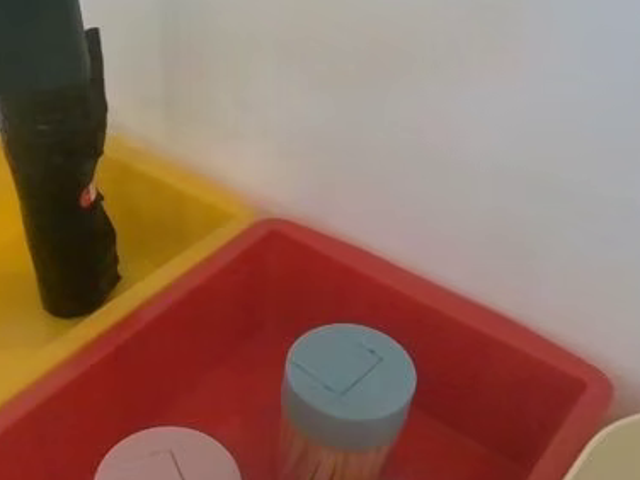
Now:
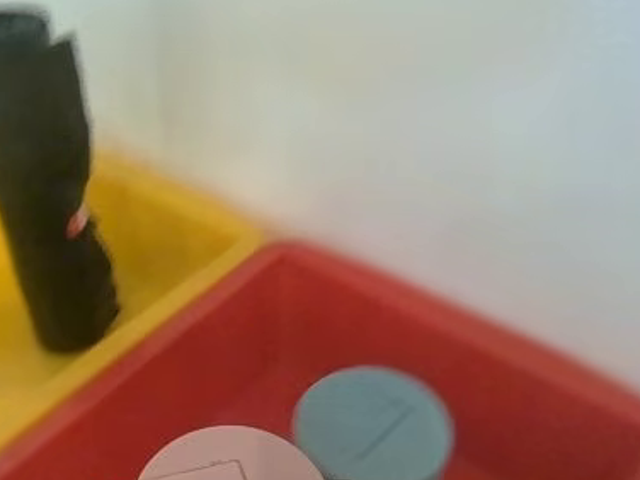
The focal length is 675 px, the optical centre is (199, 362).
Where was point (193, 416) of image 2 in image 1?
[189, 371]
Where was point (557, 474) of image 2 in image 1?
[505, 424]
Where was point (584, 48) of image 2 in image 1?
[533, 59]
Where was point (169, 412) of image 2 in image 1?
[169, 366]
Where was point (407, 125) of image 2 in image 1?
[385, 118]
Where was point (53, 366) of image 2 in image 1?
[59, 328]
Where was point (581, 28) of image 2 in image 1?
[530, 42]
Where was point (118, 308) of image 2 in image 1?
[119, 277]
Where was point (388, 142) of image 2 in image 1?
[369, 132]
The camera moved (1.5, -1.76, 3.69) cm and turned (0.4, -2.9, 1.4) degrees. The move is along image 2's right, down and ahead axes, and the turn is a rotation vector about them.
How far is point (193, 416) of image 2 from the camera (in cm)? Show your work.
Match in image 1: (189, 371)
Lens distortion: small
Without the rotation = (189, 371) rotated by (-0.4, 2.9, -1.4) degrees = (223, 376)
Shift in y = 376 − 416 = -40 px
Pixels from centre = 376 − 362 = 14 px
Depth = (focal length × move down − pixels from centre × move ahead) / shift = (675 × (-1.76) − 14 × 3.69) / (-40) = (-1188 − 51.66) / (-40) = -1239.66 / (-40) = 31.0 cm
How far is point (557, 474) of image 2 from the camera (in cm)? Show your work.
Match in image 1: (505, 424)
Lens distortion: small
Without the rotation = (505, 424) rotated by (-0.4, 2.9, -1.4) degrees = (549, 422)
Shift in y = 422 − 474 = -52 px
Pixels from centre = 422 − 362 = 60 px
Depth = (focal length × move down − pixels from centre × move ahead) / shift = (675 × (-1.76) − 60 × 3.69) / (-52) = (-1188 − 221.4) / (-52) = -1409.4 / (-52) = 27.1 cm
